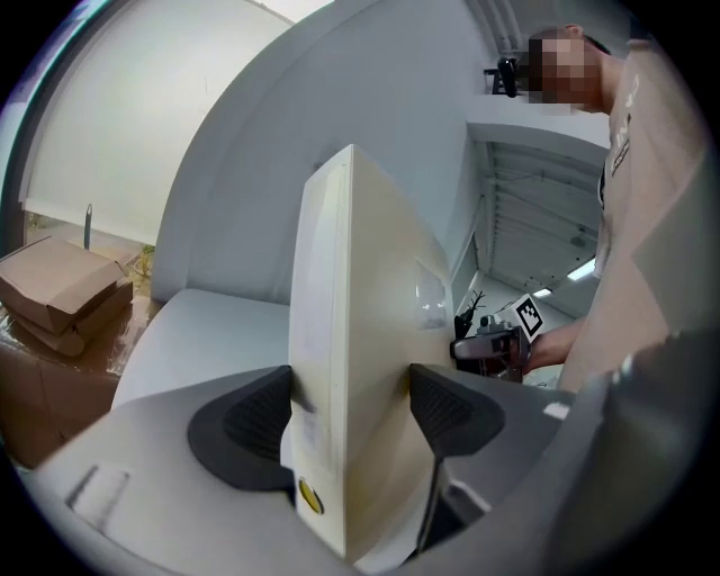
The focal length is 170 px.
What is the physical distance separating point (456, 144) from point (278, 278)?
147.1 cm

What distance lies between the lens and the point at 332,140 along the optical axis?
442 millimetres

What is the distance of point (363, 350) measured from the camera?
7.3 centimetres

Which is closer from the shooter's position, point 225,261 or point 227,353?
point 227,353

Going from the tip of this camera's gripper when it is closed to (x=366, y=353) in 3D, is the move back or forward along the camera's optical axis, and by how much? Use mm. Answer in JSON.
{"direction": "back", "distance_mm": 37}

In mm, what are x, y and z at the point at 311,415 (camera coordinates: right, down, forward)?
(-23, 62, 68)

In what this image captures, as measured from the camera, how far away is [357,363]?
0.223 ft

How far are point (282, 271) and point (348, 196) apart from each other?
19.98 inches

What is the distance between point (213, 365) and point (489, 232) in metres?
3.774

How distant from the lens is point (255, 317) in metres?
0.386

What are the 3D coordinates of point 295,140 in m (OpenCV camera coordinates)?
(-0.181, -0.418, 0.377)

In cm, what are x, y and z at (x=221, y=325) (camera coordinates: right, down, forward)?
(-28.8, 8.2, 29.3)

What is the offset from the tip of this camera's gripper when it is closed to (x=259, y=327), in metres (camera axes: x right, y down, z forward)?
(-0.241, 0.044, 0.247)

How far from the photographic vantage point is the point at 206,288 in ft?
1.247

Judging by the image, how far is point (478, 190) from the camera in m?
1.632

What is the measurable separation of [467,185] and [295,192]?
1.655 meters

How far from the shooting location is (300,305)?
0.089 meters

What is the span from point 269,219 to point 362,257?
473 millimetres

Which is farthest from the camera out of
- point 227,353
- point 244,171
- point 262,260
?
point 262,260

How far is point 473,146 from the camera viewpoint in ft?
3.744

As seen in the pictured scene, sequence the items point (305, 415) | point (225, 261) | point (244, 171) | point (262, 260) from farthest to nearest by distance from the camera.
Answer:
1. point (262, 260)
2. point (225, 261)
3. point (244, 171)
4. point (305, 415)

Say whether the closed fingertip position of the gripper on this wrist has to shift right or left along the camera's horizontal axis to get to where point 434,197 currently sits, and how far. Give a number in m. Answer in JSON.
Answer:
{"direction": "right", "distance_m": 0.490}

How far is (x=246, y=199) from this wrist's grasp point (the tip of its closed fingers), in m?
0.492

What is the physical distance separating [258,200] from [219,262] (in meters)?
0.199

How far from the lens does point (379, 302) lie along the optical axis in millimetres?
87

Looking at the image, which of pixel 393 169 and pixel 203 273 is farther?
pixel 393 169

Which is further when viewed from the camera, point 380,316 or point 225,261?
point 225,261
